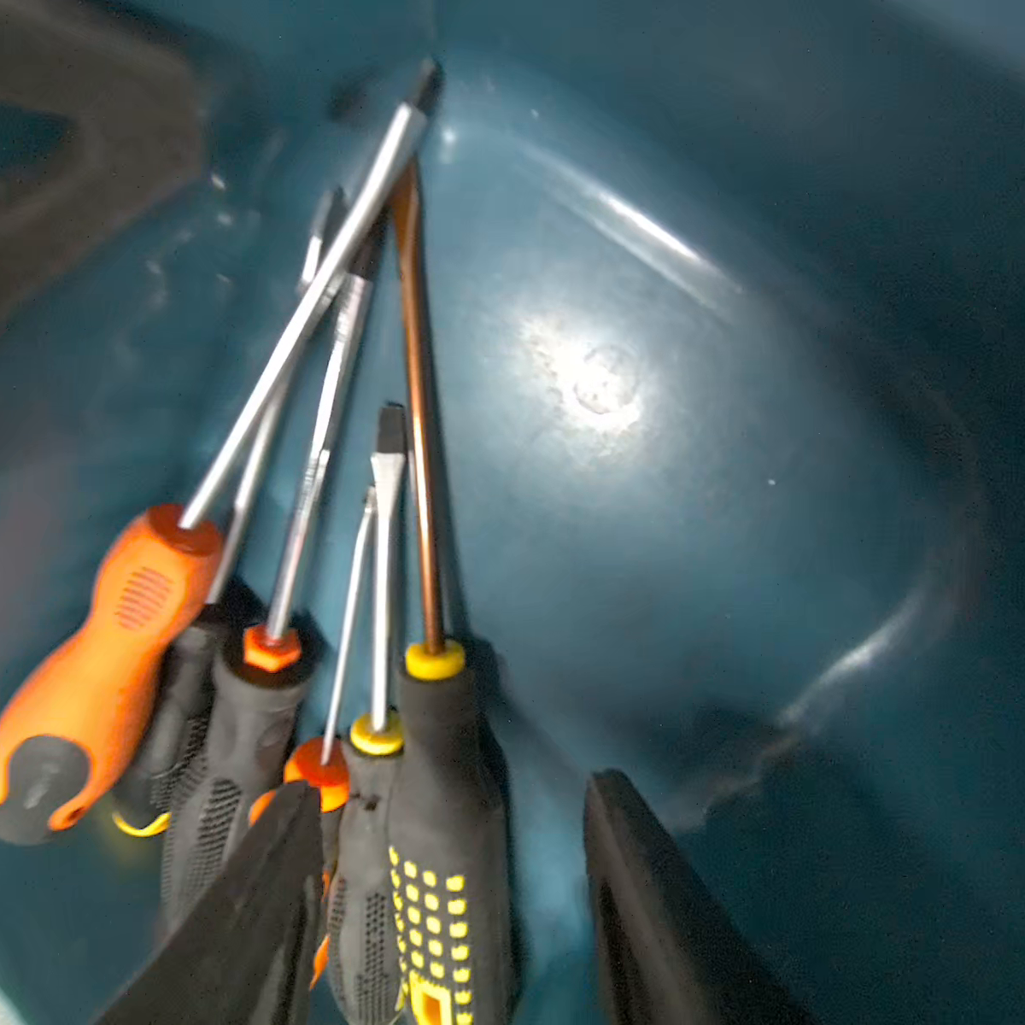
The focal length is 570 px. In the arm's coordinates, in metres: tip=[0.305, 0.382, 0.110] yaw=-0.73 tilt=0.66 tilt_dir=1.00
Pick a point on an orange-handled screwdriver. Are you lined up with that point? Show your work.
Orange-handled screwdriver: at (70, 723)
Spot straight below the gripper: (470, 773)
Error right in the image ≈ -0.093 m
Error up in the image ≈ 0.008 m
Image right, in the arm's axes = (cos(yaw), sin(yaw)) = (cos(-0.73), sin(-0.73)) = (0.745, -0.667)
Image up, in the arm's axes = (-sin(yaw), cos(yaw)) = (0.667, 0.745)
Move = error right * image right + error up * image up = -0.093 * (0.745, -0.667) + 0.008 * (0.667, 0.745) = (-0.064, 0.068) m
Goal = tip + move = (0.305, 0.382) + (-0.064, 0.068) = (0.241, 0.450) m
Length of the move = sqrt((-0.064)^2 + 0.068^2) = 0.093 m
Lined up (within 0.02 m)? 0.093 >= 0.02, so no
